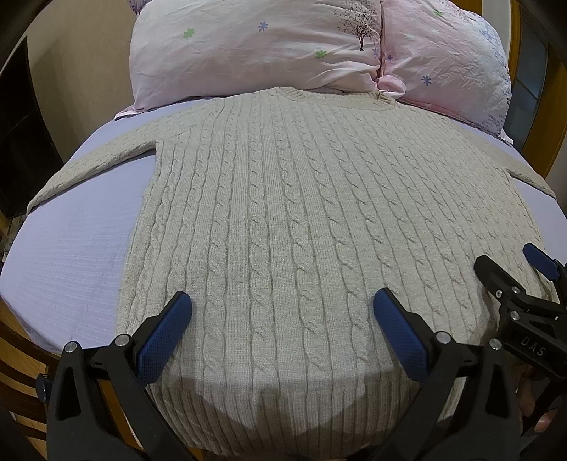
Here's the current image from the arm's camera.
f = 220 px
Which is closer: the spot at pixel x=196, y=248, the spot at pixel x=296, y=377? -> Closer: the spot at pixel x=296, y=377
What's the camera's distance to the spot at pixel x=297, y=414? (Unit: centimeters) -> It's roughly 7.8 centimetres from the lens.
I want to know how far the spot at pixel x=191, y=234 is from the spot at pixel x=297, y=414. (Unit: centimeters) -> Somewhere around 12.1 centimetres.
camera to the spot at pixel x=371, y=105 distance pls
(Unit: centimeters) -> I'd say 28.7 centimetres.
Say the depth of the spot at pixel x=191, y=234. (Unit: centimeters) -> Roughly 13.6 centimetres.
